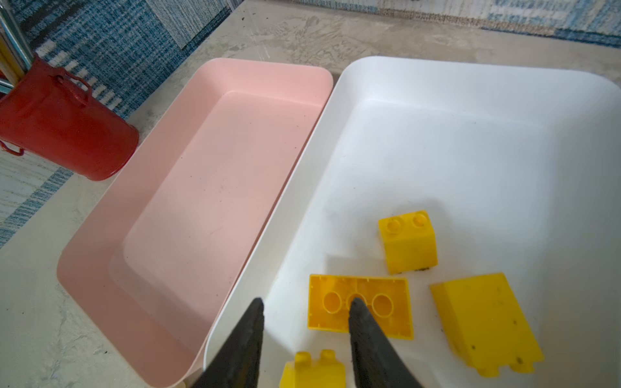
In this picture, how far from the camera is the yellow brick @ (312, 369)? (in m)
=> I'd say 0.126 m.
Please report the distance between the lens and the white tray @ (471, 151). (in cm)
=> Close to 18.3 cm.
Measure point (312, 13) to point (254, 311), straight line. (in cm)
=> That's roughly 39.0 cm.
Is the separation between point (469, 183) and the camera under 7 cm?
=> no
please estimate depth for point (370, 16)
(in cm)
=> About 29.5 cm.
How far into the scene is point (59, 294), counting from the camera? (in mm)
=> That's 241 mm.
